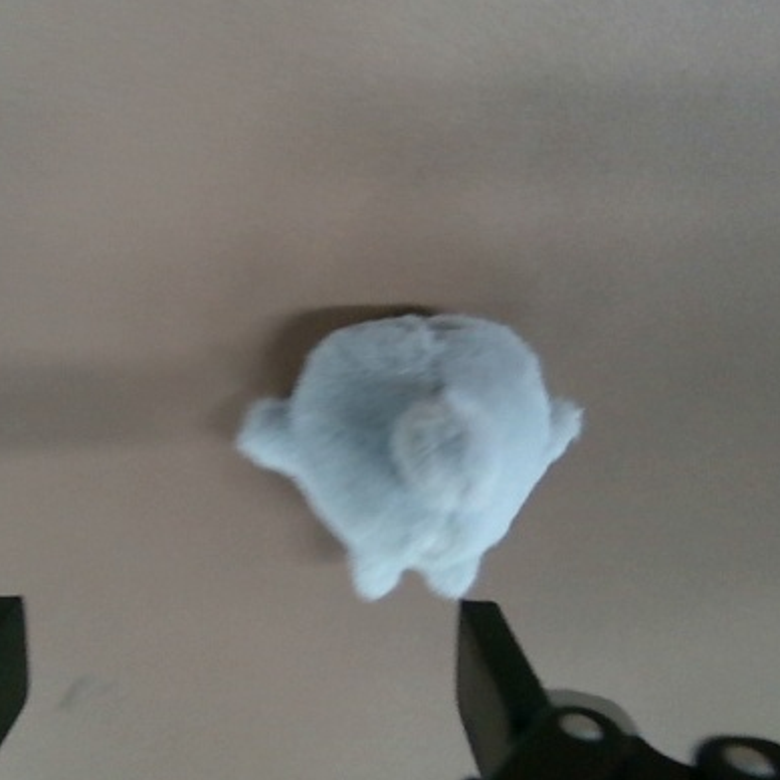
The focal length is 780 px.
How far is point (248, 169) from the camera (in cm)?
25.5
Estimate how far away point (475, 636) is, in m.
0.135
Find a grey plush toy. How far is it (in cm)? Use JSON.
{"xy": [419, 427], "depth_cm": 23.4}
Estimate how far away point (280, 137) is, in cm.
25.2
